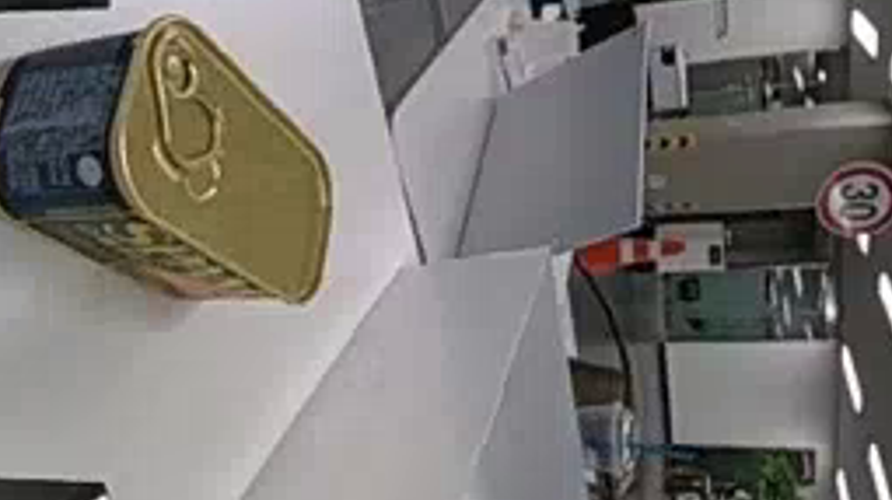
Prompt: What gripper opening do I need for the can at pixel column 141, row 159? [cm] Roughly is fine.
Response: 7

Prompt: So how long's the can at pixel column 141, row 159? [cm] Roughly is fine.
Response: 11

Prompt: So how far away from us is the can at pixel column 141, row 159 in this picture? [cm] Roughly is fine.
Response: 18

